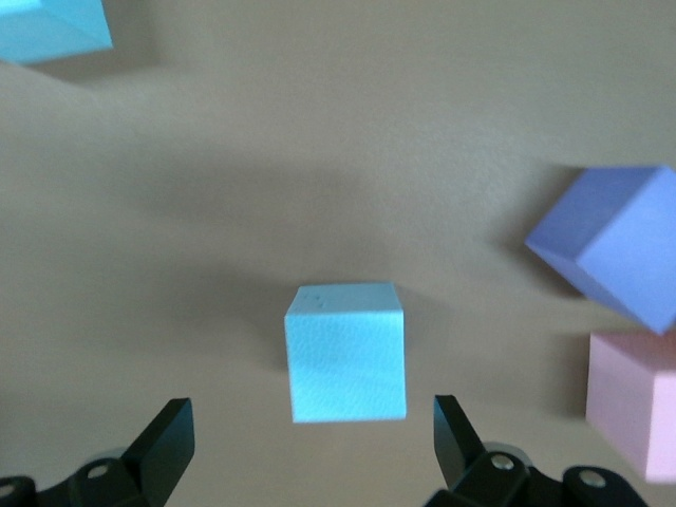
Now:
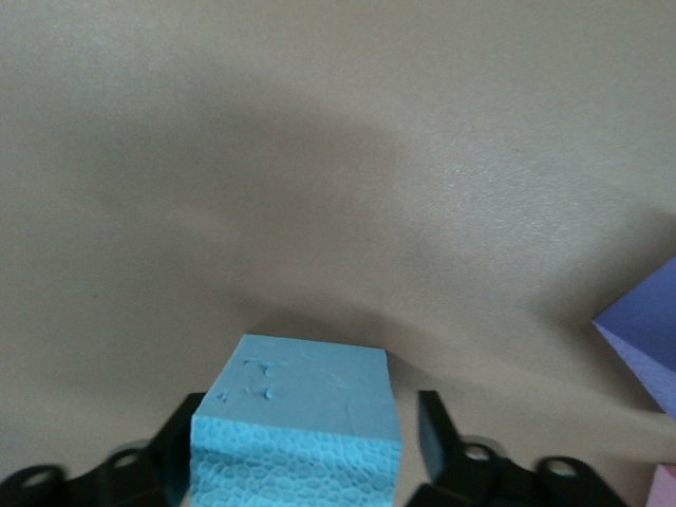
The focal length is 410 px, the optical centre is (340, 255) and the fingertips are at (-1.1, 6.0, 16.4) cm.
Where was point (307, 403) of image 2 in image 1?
[348, 306]
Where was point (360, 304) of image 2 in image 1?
[371, 257]
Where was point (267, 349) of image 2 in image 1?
[317, 290]
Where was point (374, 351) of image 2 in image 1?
[385, 283]
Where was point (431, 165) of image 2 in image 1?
[400, 159]
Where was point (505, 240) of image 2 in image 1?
[456, 198]
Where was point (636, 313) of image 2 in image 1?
[550, 230]
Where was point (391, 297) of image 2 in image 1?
[390, 248]
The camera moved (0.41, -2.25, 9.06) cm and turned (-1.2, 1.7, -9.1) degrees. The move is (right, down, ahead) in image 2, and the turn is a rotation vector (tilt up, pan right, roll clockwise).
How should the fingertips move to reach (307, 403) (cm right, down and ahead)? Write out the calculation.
In image 1: (348, 306)
Lens distortion: small
Without the rotation = (348, 306) rotated by (1.2, -1.7, 9.1) degrees = (328, 297)
Parallax in y = 297 − 403 = -106 px
Pixels from centre = 297 − 255 = 42 px
Depth = (focal length × move down − pixels from centre × move ahead) / parallax = (410 × (-2.25) − 42 × 9.06) / (-106) = (-922.5 − 380.52) / (-106) = -1303.02 / (-106) = 12.3 cm
Right of the camera = (x − centre x) × depth / focal length = (307 − 340) × 12.3 / 410 = -1.0 cm
Down from the camera = (y − centre y) × depth / focal length = (403 − 255) × 12.3 / 410 = 4.4 cm
From the fingertips = (right, down, depth) − fingertips = (-1.0, 4.4, 12.3) − (-1.1, 6.0, 16.4) = (0.1, -1.6, -4.1) cm
Between the fingers? no
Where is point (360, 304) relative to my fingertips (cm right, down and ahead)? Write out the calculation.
In image 1: (371, 257)
Lens distortion: small
Without the rotation = (371, 257) rotated by (1.2, -1.7, 9.1) degrees = (359, 252)
Parallax in y = 252 − 304 = -52 px
Pixels from centre = 252 − 255 = -3 px
Depth = (focal length × move down − pixels from centre × move ahead) / parallax = (410 × (-2.25) − (-3) × 9.06) / (-52) = (-922.5 − (-27.18)) / (-52) = -895.32 / (-52) = 17.2 cm
Right of the camera = (x − centre x) × depth / focal length = (360 − 340) × 17.2 / 410 = 0.8 cm
Down from the camera = (y − centre y) × depth / focal length = (304 − 255) × 17.2 / 410 = 2.1 cm
From the fingertips = (right, down, depth) − fingertips = (0.8, 2.1, 17.2) − (-1.1, 6.0, 16.4) = (1.9, -3.9, 0.8) cm
Between the fingers? no
